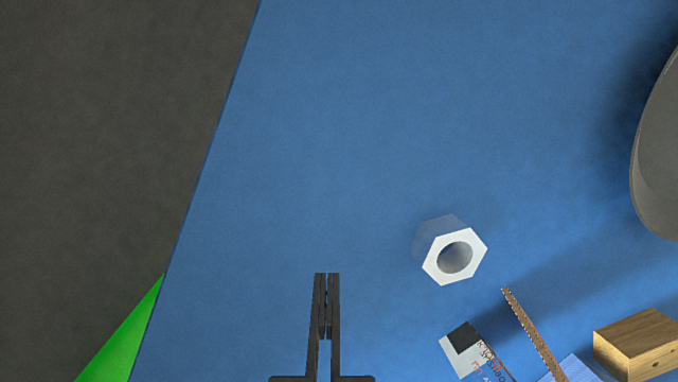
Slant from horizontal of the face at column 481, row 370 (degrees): 90
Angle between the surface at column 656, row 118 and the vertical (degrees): 90
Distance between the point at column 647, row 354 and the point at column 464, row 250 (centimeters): 21
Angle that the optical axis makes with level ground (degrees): 69
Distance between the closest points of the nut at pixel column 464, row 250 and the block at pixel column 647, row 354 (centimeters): 19
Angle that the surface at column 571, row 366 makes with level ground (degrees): 90
